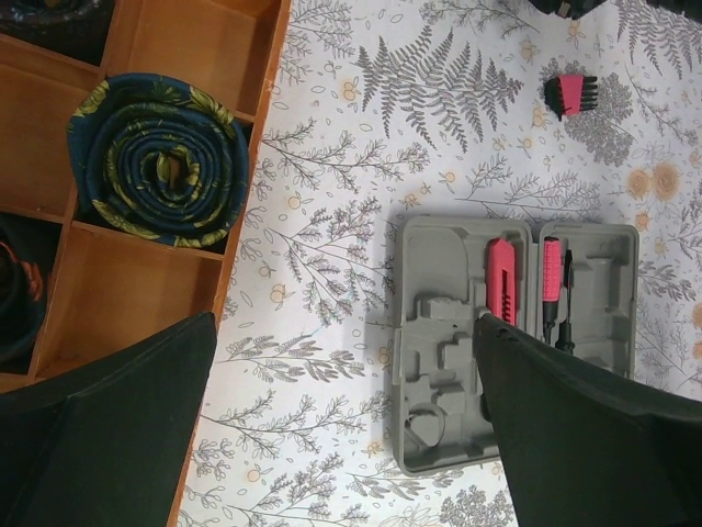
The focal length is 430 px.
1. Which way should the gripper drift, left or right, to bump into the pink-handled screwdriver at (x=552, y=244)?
right
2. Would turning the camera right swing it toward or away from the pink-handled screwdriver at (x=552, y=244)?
toward
